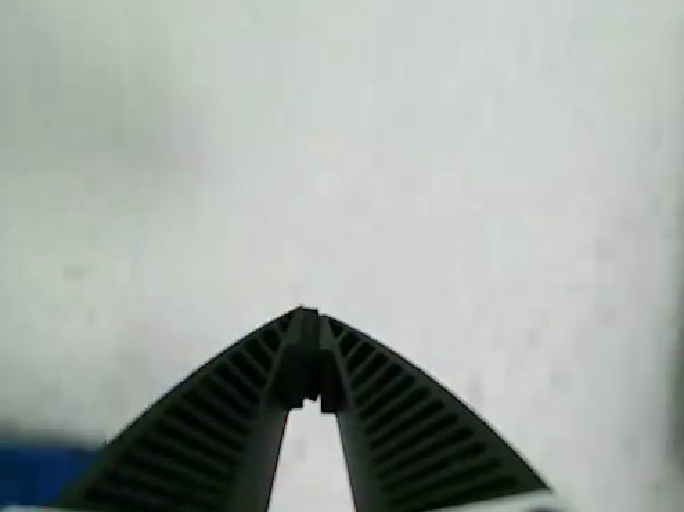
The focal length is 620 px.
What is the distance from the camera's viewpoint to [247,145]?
0.587ft

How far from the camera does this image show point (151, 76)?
0.175 m

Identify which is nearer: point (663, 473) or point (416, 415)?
point (416, 415)

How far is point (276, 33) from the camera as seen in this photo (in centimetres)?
17.2

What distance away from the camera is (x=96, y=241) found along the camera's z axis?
18.6 centimetres

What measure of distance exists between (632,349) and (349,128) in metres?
0.109

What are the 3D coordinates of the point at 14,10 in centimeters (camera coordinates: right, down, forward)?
(-9.0, -6.8, 17.2)

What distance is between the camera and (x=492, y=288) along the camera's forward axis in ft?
0.614

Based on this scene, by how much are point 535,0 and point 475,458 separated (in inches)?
5.12

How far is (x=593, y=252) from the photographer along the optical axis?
0.184 m

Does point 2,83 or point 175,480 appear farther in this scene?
point 2,83

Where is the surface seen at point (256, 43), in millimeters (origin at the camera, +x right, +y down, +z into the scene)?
(-24, -59, 173)

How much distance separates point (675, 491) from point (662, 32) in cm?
14.1

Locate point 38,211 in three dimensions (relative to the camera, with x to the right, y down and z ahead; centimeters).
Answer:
(-8.9, -1.3, 18.5)

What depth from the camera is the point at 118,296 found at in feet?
0.623

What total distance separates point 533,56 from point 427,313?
8.0 cm

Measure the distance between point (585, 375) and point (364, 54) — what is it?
0.384 ft

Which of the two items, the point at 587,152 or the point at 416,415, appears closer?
the point at 416,415

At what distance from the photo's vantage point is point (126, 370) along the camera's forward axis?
19.5cm

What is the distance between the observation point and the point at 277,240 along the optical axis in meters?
0.185

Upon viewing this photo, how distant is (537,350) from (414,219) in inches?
2.20
